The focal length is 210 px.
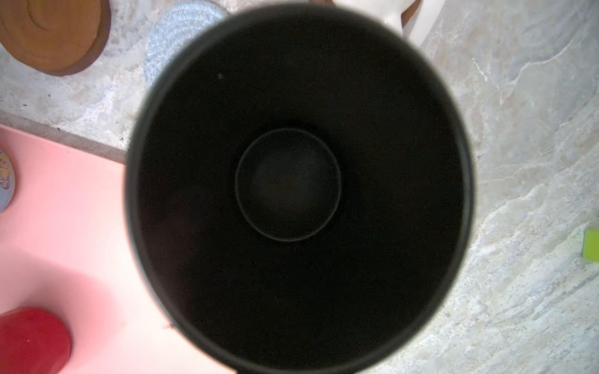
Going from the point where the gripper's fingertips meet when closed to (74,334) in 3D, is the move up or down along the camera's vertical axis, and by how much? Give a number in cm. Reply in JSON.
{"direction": "down", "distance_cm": 9.1}

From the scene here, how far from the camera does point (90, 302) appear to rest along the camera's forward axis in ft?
0.769

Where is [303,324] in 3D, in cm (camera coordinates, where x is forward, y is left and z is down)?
(6.7, -0.5, 3.7)

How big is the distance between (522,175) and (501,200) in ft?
0.101

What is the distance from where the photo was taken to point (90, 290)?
233 mm

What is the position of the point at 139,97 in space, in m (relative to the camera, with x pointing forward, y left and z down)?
(0.216, 0.153, -0.100)

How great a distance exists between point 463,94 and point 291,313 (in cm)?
26.4

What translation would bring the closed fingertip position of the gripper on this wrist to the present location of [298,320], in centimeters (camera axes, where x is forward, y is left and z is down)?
(-2.6, -0.4, -1.4)

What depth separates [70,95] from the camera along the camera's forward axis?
0.216m

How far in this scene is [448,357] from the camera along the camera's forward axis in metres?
0.238

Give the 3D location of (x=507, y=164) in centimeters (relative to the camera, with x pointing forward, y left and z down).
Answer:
(21.8, -22.7, -3.6)

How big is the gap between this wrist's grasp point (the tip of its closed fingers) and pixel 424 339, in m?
0.231

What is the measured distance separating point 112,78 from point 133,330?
25.4 centimetres

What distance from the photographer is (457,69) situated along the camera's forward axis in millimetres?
211

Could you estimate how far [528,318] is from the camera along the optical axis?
23.3 cm

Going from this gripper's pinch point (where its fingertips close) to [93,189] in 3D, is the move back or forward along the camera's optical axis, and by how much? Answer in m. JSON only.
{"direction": "forward", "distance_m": 0.128}

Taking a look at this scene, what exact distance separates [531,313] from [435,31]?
302 mm

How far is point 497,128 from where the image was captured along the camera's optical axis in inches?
8.47

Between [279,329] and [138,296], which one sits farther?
[138,296]

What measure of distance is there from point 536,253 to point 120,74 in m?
0.471

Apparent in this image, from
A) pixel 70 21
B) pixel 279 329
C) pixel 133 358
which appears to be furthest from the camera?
pixel 133 358

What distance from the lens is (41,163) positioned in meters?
0.220

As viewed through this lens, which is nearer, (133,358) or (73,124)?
(73,124)

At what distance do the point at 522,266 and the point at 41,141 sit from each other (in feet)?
1.689

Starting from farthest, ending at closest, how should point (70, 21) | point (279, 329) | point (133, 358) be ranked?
point (133, 358)
point (70, 21)
point (279, 329)

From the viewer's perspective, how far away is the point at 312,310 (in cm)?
7.2

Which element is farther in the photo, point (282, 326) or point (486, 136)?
point (486, 136)
